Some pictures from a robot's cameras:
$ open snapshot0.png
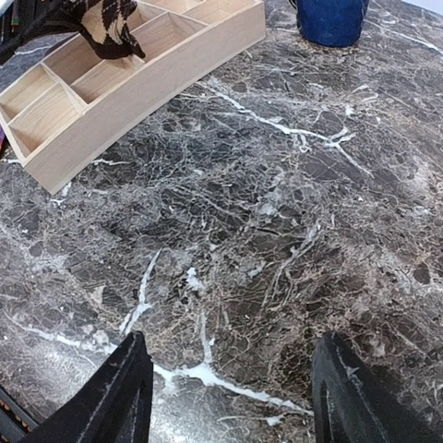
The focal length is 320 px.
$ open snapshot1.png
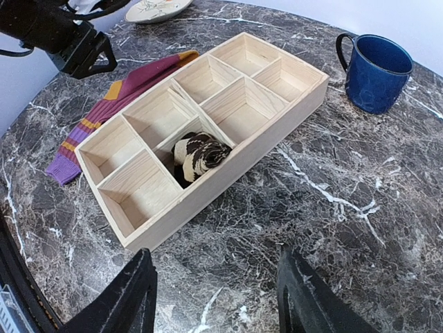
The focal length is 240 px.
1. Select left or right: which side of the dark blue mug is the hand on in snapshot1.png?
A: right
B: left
B: left
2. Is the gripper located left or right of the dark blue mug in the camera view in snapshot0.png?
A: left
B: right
A: left
